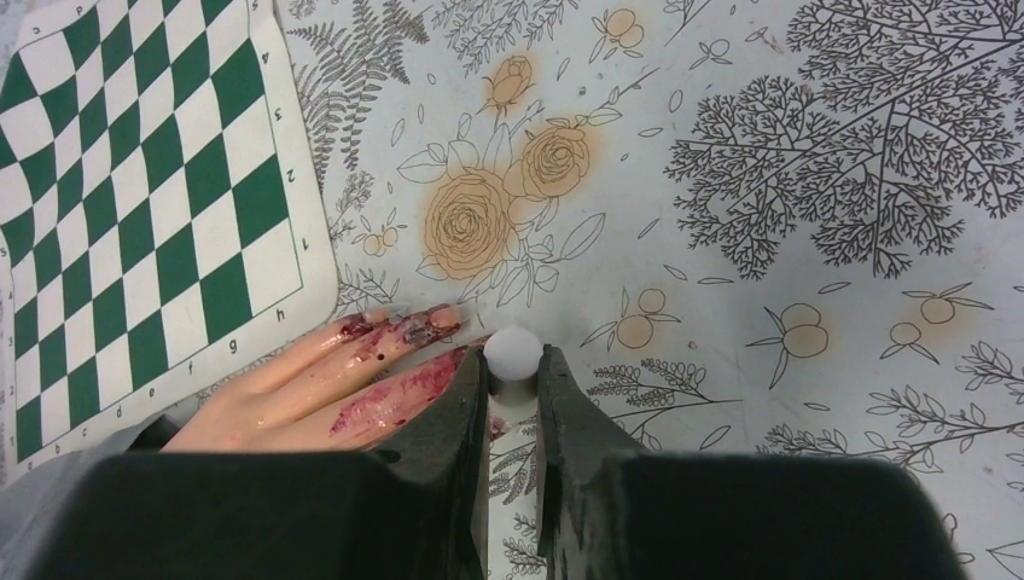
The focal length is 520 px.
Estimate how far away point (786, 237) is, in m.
0.15
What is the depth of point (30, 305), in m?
0.38
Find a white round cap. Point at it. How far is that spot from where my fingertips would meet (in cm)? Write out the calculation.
Where the fingertips would meet: pixel (514, 360), depth ≈ 14.9 cm
White round cap: pixel (513, 349), depth ≈ 13.4 cm
Forward = object depth − fingertip depth = 13.4 − 14.9 = -1.5 cm
Right of the fingertips ≈ 0.0 cm
Down from the fingertips ≈ -0.5 cm
Total distance = √(forward² + right² + down²) = √((-1.5)² + 0.0² + (-0.5)²) = 1.6 cm
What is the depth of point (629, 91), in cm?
17.6
